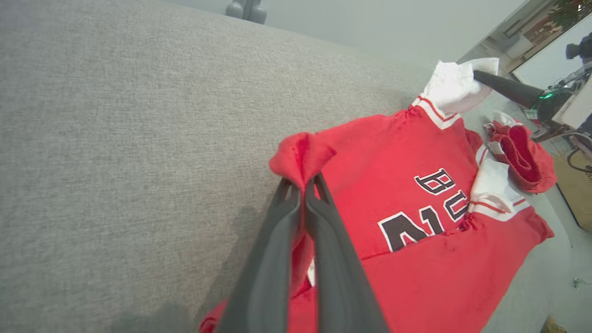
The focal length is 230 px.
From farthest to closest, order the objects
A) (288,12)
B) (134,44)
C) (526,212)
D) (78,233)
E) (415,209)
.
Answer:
(288,12) → (526,212) → (415,209) → (134,44) → (78,233)

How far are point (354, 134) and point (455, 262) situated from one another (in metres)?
0.154

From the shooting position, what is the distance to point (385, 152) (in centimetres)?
24.4

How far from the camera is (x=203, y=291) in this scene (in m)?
0.119

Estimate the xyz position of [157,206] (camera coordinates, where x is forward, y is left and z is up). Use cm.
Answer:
(12.9, 8.1, -2.8)

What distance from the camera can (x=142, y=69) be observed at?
0.170 meters

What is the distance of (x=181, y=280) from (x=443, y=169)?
0.297m

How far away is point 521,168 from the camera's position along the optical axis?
37.1 cm

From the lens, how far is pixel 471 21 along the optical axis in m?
0.807

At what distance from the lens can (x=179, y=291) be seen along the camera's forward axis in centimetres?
11.5

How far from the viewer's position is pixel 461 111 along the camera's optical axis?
1.021ft

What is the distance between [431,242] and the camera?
0.204 m

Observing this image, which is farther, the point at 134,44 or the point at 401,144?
the point at 401,144

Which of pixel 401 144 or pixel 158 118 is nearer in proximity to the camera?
pixel 158 118

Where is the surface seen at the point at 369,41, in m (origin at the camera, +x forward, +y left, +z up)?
(0.764, -0.250, 0.402)

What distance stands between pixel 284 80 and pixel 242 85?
0.049m

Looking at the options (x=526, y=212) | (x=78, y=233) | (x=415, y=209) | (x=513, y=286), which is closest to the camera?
(x=78, y=233)

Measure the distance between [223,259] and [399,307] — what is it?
0.132 m

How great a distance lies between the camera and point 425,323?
0.162 m

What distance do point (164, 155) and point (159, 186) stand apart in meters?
0.022

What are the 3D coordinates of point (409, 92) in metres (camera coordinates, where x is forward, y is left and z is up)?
(0.365, -0.185, 0.109)

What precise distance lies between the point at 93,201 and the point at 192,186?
0.167 feet

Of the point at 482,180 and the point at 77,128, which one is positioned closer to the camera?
the point at 77,128
